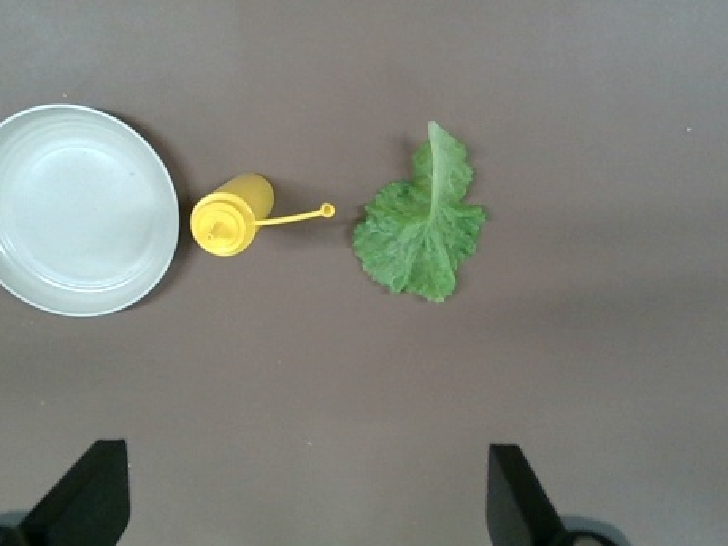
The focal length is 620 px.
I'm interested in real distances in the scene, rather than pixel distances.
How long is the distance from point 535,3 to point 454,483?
0.491 m

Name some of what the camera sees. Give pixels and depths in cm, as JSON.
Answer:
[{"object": "leaf", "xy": [422, 226], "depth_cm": 57.1}, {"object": "bottle", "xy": [233, 226], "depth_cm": 43.3}, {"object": "cream plate", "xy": [68, 210], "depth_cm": 57.2}]

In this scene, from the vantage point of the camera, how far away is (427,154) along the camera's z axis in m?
0.567

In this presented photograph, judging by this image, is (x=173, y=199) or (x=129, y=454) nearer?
(x=173, y=199)

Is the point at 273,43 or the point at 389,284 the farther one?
the point at 389,284

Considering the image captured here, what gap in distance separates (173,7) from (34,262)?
0.275 meters

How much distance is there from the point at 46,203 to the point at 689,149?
0.614 meters

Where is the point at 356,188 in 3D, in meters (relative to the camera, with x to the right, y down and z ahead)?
(-0.008, -0.081, 0.582)

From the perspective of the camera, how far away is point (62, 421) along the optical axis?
0.638 m

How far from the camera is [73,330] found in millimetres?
611

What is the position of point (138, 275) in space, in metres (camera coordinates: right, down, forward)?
(-0.216, 0.002, 0.585)

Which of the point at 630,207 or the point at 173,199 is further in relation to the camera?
the point at 630,207

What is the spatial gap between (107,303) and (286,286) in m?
0.173

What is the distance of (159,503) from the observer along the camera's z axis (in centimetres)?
66.9

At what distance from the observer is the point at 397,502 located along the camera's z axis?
67.9 cm

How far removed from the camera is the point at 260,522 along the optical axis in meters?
0.680

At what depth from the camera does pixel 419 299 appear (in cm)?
61.6

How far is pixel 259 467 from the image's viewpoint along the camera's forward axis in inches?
26.02
